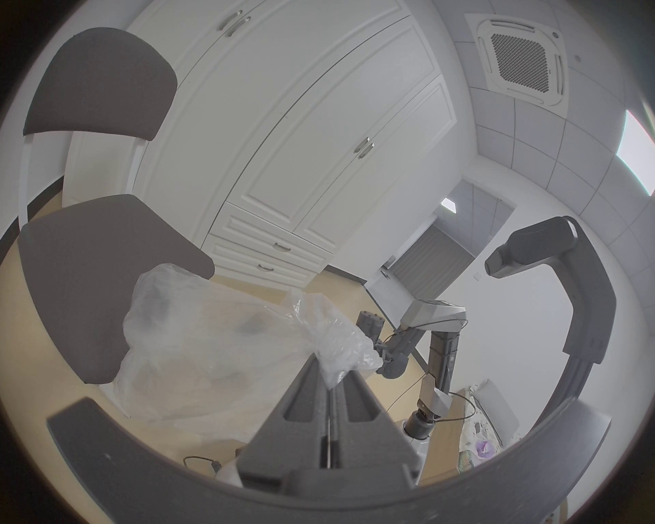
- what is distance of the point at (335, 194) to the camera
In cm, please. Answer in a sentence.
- The camera is separated from the point at (335, 194) by 93.6cm.
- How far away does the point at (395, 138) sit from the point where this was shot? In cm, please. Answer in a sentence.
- The point at (395, 138) sits 82.5cm from the camera.
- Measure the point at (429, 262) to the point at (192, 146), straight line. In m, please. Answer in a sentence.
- The real-world distance between the point at (429, 262) and the point at (192, 146) is approximately 7.281m.
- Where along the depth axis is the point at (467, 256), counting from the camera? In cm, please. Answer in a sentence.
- The distance between the lens and the point at (467, 256) is 528.2cm.
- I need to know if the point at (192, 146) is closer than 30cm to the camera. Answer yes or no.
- No.
